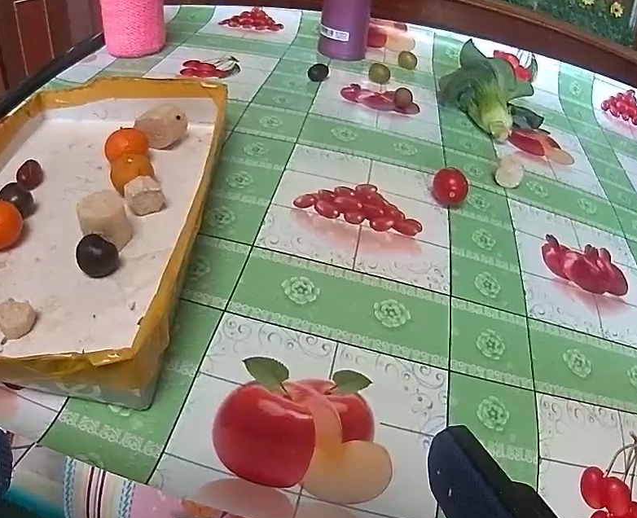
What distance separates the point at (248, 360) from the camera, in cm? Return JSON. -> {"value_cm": 26.1}
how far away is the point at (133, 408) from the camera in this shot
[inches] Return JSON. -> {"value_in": 8.8}
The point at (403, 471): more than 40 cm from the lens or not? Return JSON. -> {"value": false}
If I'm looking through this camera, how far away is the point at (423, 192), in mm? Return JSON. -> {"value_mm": 405}
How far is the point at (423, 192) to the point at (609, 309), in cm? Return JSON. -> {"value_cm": 18.0}
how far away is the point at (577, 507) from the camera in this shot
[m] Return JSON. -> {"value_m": 0.223}
